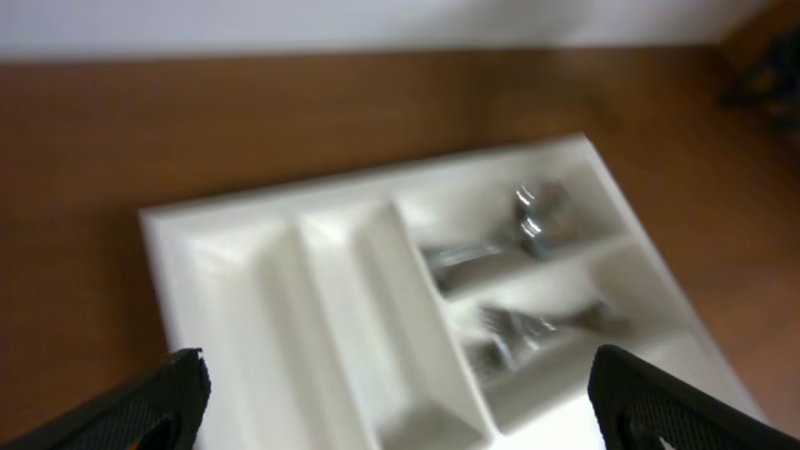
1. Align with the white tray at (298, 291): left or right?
Left
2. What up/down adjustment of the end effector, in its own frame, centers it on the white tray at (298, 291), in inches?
Down 4.0 in
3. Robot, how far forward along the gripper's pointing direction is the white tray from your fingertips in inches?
6.9 in
